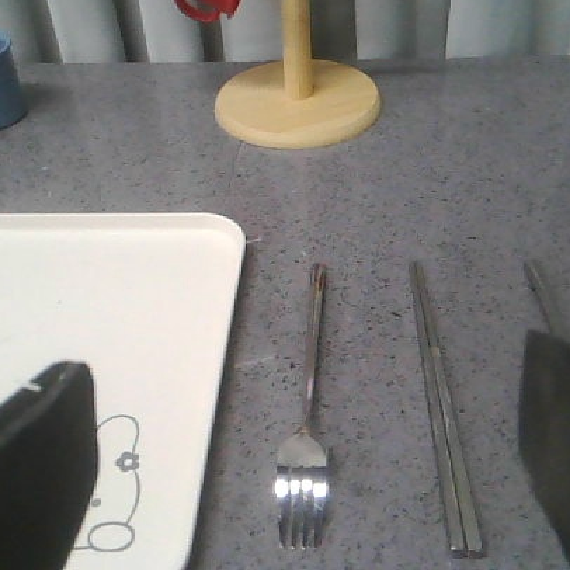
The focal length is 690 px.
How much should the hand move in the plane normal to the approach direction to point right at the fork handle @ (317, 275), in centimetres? right by 0.7, then down by 11.8
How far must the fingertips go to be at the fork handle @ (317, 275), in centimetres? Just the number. 32.3
